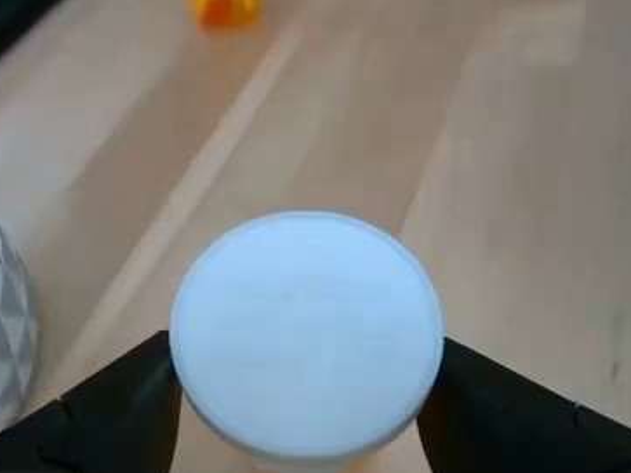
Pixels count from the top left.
Ranking pixel <268, 59> and pixel <305, 306> by depth, the farther comes out as pixel <268, 59>.
By my estimate, pixel <447, 466> is 8.9 cm from the camera.
The Euclidean distance from pixel <557, 437> to pixel <531, 173> measures 19.1 cm.
Looking through the camera, pixel <247, 185> is about 23.8 cm away.
Going straight from pixel <270, 268> to pixel <305, 306> covers 1.0 cm.
From the camera's viewpoint, the closer of pixel <270, 268> and pixel <531, 173> is pixel <270, 268>.
From the viewpoint of this photo, pixel <557, 437> is 6.7 cm away.
